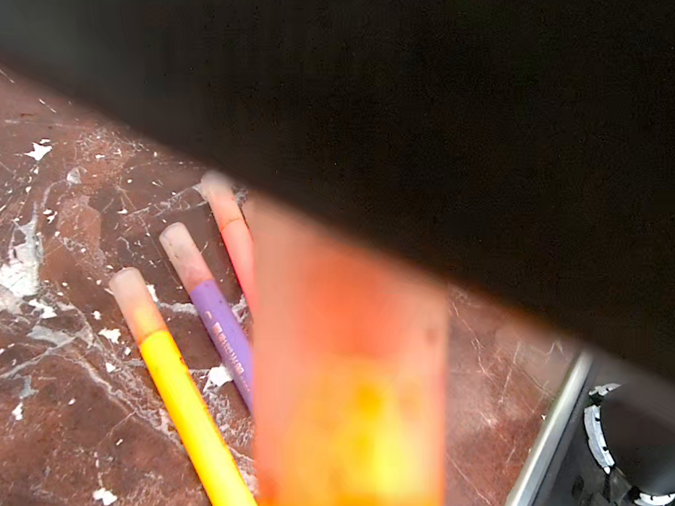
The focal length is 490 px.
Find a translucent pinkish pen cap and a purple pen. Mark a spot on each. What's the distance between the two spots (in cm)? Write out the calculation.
Translucent pinkish pen cap: at (142, 315), depth ~ 23.4 cm
Purple pen: at (224, 330), depth ~ 24.7 cm
Gap in the image plane ~ 3.7 cm
Depth gap = 24.7 - 23.4 = 1.3 cm
Total distance = sqrt(gap in the image plane**2 + depth gap**2) = sqrt(3.7**2 + 1.3**2) = 3.9 cm
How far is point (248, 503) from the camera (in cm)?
21.3
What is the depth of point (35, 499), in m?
0.192
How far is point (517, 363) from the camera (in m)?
0.332
